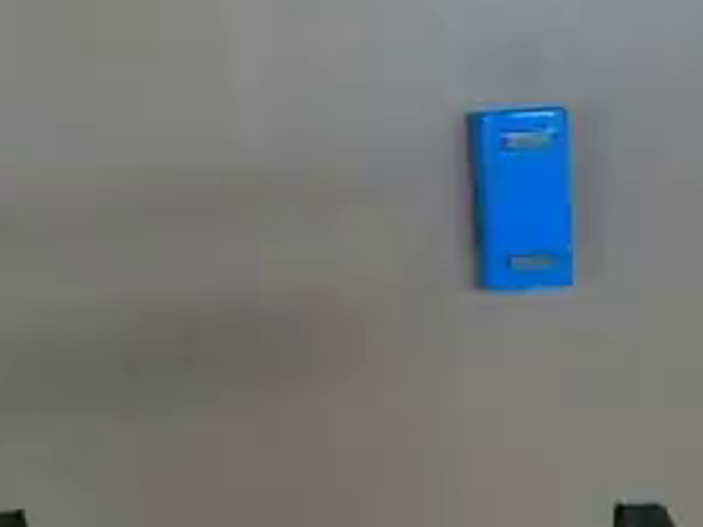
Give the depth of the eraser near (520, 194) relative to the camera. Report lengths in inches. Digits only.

22.7

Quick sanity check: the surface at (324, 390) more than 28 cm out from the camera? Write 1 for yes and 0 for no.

1

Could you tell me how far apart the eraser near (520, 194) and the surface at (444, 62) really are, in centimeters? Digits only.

9.3

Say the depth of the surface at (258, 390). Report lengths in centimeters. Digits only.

63.3

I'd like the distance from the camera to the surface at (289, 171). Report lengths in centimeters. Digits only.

60.3

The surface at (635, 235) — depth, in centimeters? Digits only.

60.9

